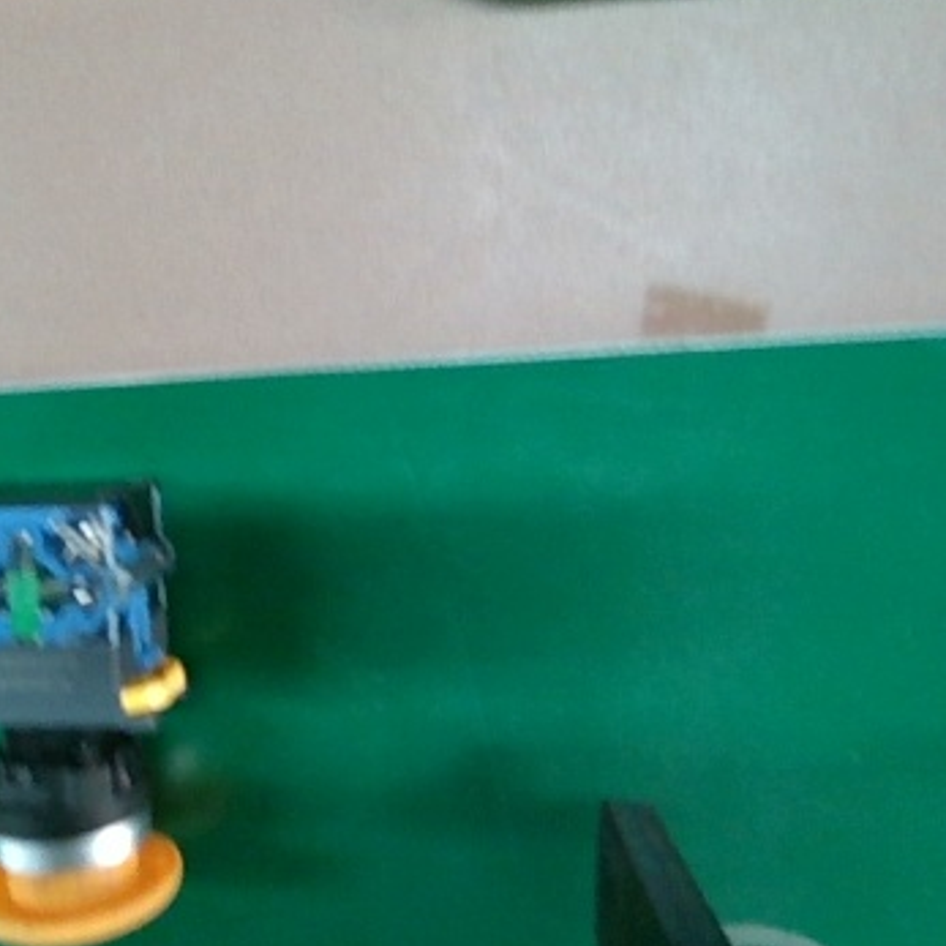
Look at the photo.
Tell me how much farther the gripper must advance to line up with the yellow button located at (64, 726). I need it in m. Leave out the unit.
0.026
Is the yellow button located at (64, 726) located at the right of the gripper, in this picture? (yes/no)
no
